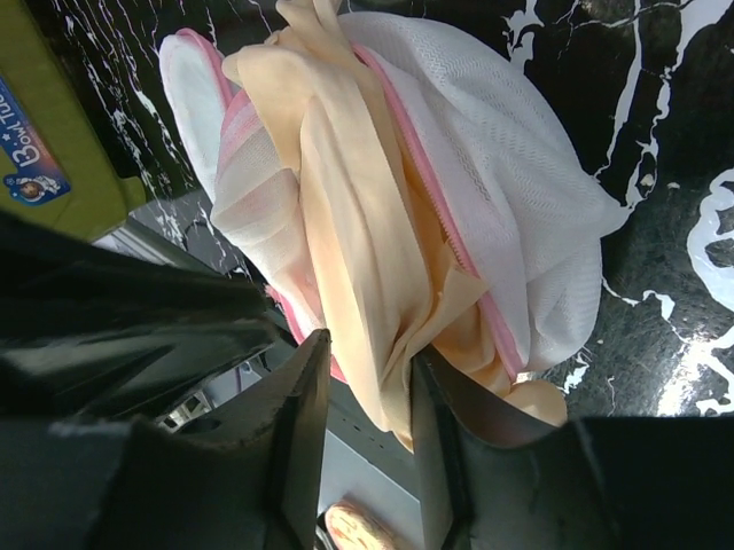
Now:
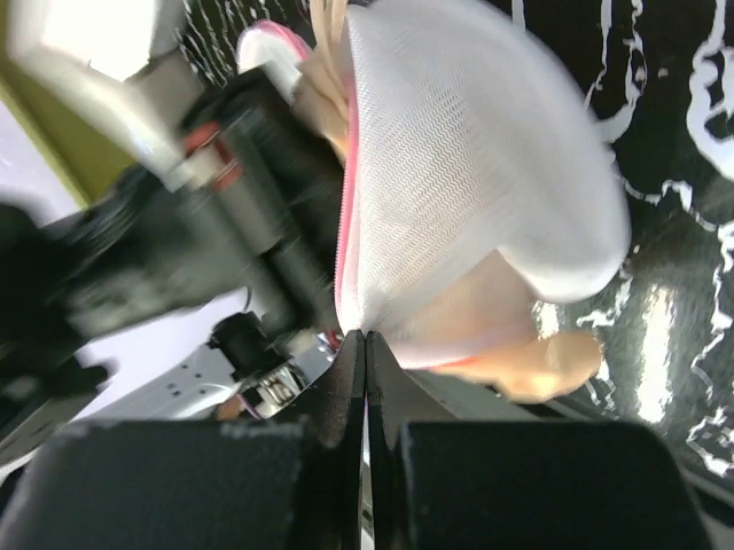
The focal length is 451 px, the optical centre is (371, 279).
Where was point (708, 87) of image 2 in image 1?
[720, 211]
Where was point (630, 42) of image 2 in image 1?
[644, 144]
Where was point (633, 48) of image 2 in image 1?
[646, 151]
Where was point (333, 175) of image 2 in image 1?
moved
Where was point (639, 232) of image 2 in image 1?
[605, 326]
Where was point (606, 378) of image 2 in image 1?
hidden
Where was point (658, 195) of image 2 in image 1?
[638, 298]
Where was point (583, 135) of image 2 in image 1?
[585, 244]
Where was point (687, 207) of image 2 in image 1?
[666, 317]
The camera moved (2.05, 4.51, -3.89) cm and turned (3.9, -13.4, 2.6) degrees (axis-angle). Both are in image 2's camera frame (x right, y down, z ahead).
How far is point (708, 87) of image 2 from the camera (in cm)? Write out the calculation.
In image 1: (720, 211)
Lens distortion: small
Corrected for the turn = (720, 211) rotated by (-3.9, 13.4, -2.6) degrees = (921, 207)
Parallax in x = 921 - 708 = 213 px
Pixels from centre = 921 - 371 = 550 px
Depth = (focal length * move right - pixels from centre * move ahead) / parallax = (451 * 2.05 - 550 * (-3.89)) / 213 = (924.55 - (-2139.5)) / 213 = 3064.05 / 213 = 14.4 cm
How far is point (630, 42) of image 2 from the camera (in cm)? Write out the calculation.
In image 1: (644, 144)
Lens distortion: small
Corrected for the turn = (644, 144) rotated by (-3.9, 13.4, -2.6) degrees = (799, 137)
Parallax in x = 799 - 630 = 169 px
Pixels from centre = 799 - 371 = 428 px
Depth = (focal length * move right - pixels from centre * move ahead) / parallax = (451 * 2.05 - 428 * (-3.89)) / 169 = (924.55 - (-1664.92)) / 169 = 2589.47 / 169 = 15.3 cm
